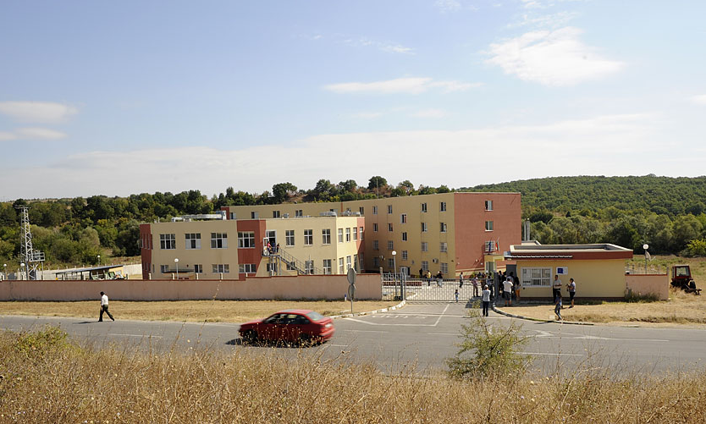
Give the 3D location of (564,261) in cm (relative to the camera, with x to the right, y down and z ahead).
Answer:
(1214, 283, 2775)

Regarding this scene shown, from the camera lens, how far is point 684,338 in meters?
17.6

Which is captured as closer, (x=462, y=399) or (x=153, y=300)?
(x=462, y=399)

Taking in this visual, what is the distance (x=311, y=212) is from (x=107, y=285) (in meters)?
36.9

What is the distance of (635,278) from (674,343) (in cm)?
1186

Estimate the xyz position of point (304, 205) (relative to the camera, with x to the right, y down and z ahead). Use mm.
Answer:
(-6919, -944, 68694)

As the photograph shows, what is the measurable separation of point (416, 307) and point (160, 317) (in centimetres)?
1366

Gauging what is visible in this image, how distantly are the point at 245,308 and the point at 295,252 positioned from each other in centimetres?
1570

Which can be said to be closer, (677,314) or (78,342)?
(78,342)

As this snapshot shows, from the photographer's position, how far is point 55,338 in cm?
1158

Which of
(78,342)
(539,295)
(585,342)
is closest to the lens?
(78,342)

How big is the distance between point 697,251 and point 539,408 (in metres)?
74.2

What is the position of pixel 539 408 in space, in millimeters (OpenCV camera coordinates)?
(2599, 2736, 6723)

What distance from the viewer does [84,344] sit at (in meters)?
13.1

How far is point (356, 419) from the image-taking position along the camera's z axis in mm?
5792

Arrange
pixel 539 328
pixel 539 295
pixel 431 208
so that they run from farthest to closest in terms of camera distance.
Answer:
pixel 431 208 > pixel 539 295 > pixel 539 328

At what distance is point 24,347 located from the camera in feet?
34.5

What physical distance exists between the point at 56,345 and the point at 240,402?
7.46 metres

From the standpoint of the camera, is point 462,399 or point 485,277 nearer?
point 462,399

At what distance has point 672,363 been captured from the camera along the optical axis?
13.4 m

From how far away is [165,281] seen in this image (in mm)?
32448

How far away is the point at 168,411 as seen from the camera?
5.75 meters

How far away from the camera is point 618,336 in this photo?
710 inches
